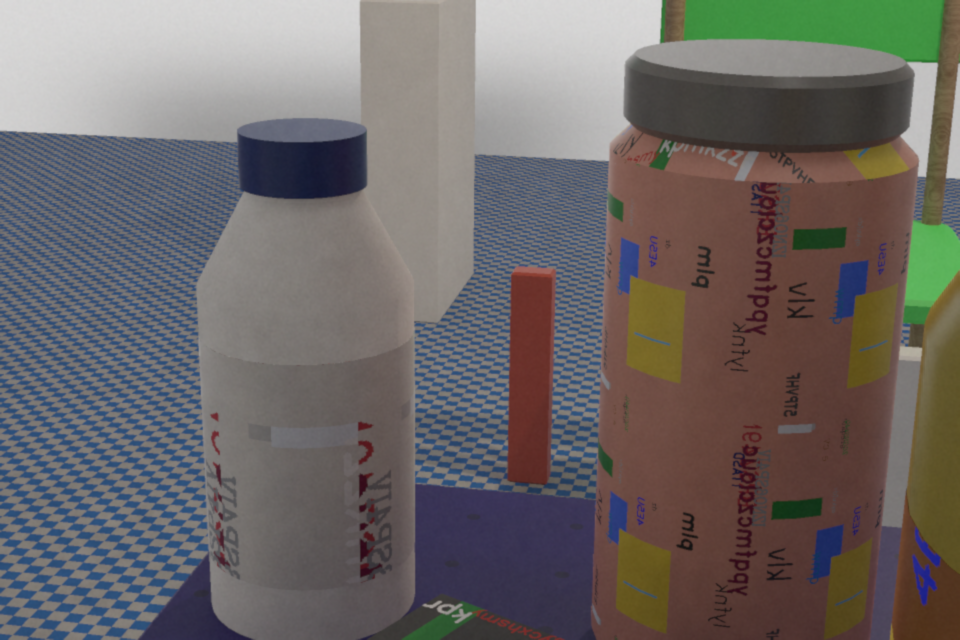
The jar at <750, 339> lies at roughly 30.3 cm from the camera.
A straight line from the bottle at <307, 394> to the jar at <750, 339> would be 10.2 cm long.
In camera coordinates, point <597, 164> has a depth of 473.2 cm.
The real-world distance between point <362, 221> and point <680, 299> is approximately 8.1 cm.
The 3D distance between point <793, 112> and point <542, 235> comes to 359.5 cm.
